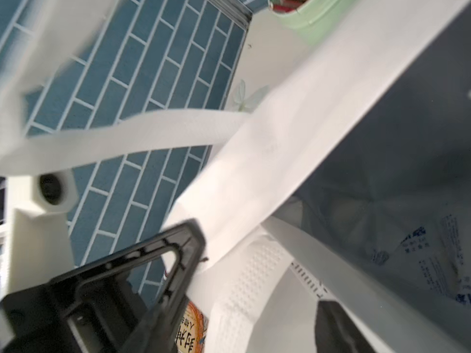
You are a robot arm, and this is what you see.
Q1. Please say distance from gripper finger tip until the pack at <469, 267>. (in inches)
A1. 8.6 inches

